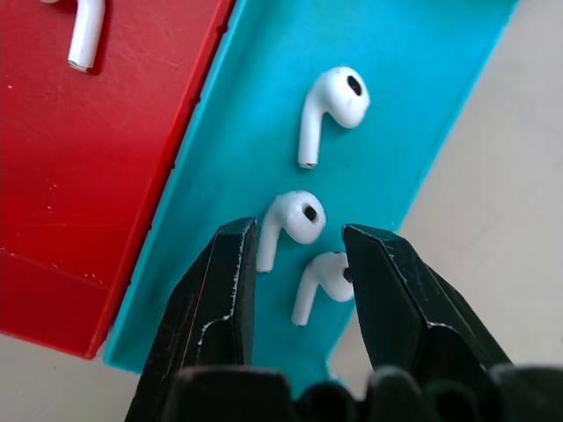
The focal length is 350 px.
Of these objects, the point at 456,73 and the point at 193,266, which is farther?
the point at 456,73

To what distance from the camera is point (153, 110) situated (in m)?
0.106

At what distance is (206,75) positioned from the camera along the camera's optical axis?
8.9cm

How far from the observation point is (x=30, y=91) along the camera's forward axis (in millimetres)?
104

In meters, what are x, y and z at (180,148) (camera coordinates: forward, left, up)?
(0.091, 0.025, 0.016)

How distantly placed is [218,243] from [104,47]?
0.074m

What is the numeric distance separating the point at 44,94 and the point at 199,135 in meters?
0.053

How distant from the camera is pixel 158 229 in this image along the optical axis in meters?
0.092

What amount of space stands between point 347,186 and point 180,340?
3.11 inches

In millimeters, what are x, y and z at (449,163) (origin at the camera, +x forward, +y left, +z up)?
(120, -60, 16)

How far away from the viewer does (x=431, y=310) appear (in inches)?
2.47

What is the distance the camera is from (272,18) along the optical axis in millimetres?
106

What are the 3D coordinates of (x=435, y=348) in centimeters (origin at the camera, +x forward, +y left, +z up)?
(6.1, -2.8, -2.5)

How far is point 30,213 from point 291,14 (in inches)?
4.11

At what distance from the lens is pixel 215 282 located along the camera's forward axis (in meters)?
0.067

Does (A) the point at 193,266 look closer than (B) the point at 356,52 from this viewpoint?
Yes

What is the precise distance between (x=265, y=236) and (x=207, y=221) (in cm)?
1.9

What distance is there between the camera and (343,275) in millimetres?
104

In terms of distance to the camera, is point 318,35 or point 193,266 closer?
point 193,266

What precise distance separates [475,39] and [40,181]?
149mm

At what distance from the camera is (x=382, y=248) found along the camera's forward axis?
77 millimetres
